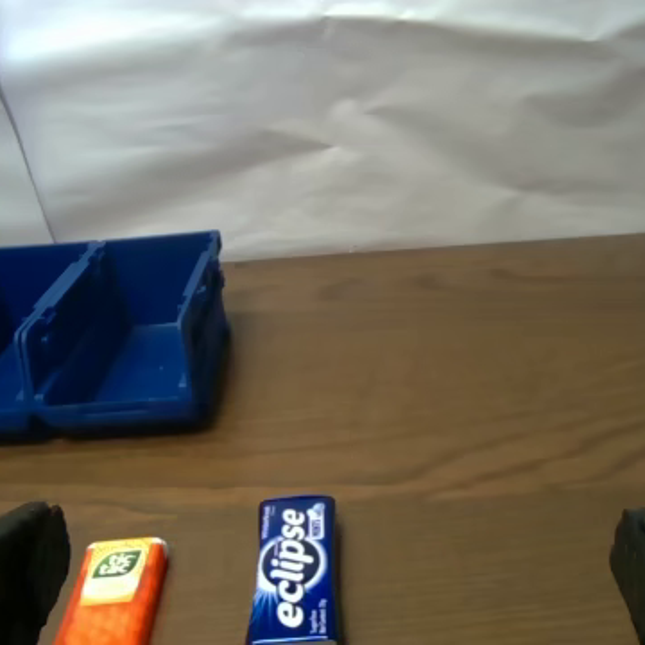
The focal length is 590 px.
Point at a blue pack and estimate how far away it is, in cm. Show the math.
Position in the image: (296, 592)
Endpoints: (258, 570), (334, 570)
Apparent size = 334 - 258 = 76 px
True size ≈ 3.4 cm
Distance = focal length * true size / apparent size = 590 * 3.4 / 76 = 26.4 cm
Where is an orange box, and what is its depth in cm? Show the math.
Position in the image: (111, 606)
Endpoints: (78, 584), (157, 602)
Apparent size = sqrt((157 - 78)^2 + (602 - 584)^2) = 81 px
True size ≈ 3.8 cm
Distance = focal length * true size / apparent size = 590 * 3.8 / 81 = 27.7 cm
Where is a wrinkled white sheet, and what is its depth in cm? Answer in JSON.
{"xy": [319, 126], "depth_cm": 55.2}
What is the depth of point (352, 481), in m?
0.340
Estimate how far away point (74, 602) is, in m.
0.263
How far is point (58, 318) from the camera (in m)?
0.381
